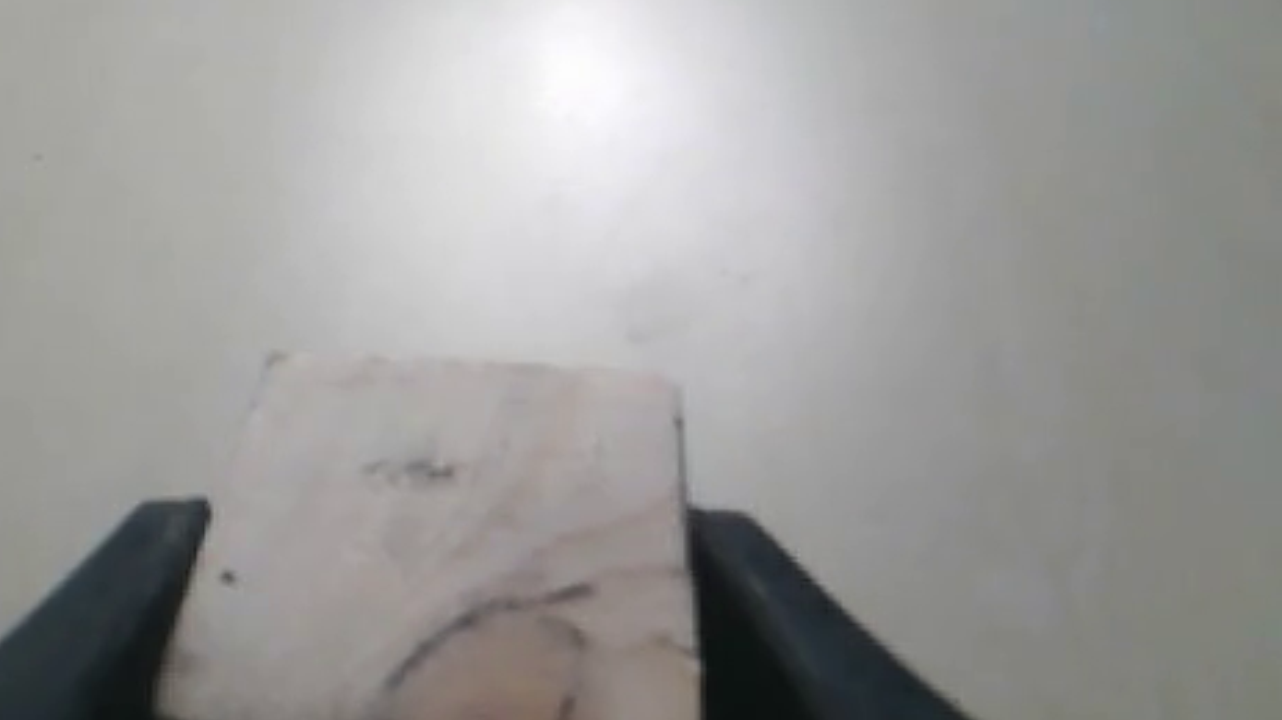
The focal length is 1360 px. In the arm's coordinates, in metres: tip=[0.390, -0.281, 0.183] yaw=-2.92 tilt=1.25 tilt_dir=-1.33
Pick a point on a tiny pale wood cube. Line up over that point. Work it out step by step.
Tiny pale wood cube: pixel (430, 679)
Going straight down, the gripper lands at: (458, 606)
Error right in the picture ≈ -0.002 m
Error up in the picture ≈ -0.018 m
Picture right, in the arm's axes = (cos(yaw), sin(yaw)) = (cos(-2.92), sin(-2.92)) = (-0.976, -0.220)
Picture up, in the arm's axes = (-sin(yaw), cos(yaw)) = (0.220, -0.976)
Move = error right × picture right + error up × picture up = -0.002 × (-0.976, -0.220) + (-0.018) × (0.220, -0.976) = (-0.002, 0.018) m
New position = tip + move = (0.390, -0.281) + (-0.002, 0.018) = (0.388, -0.263) m
Length of the move = √((-0.002)² + 0.018²) = 0.018 m
Lined up before the move (within 0.02 m)? 0.018 < 0.02, so yes
